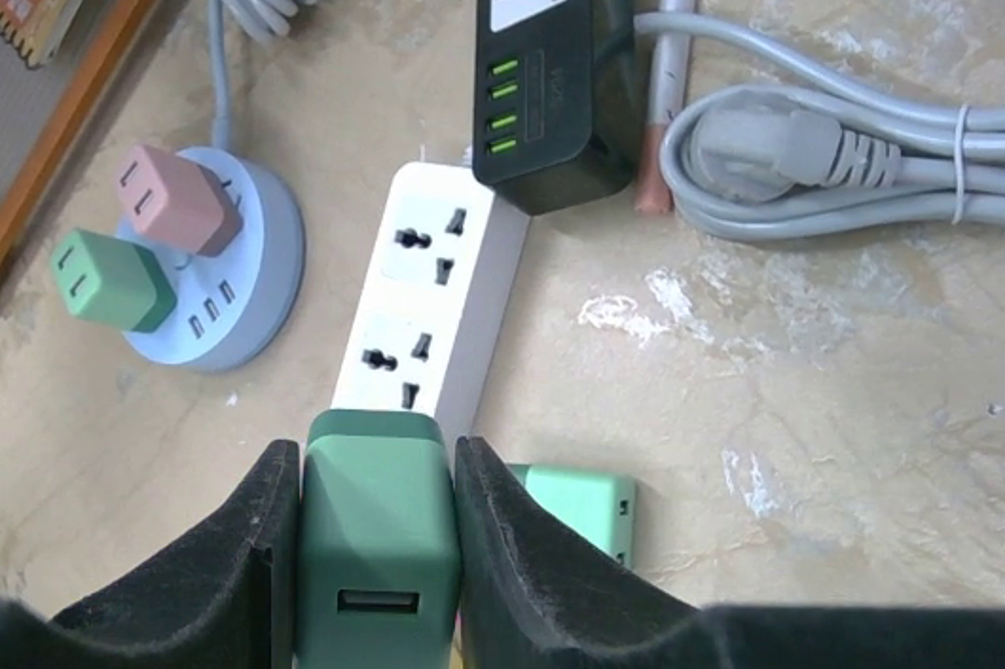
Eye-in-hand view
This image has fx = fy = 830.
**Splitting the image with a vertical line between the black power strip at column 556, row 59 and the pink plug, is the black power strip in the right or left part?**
right

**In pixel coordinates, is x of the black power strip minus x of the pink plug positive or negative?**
positive

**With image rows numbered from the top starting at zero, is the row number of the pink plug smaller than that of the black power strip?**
no

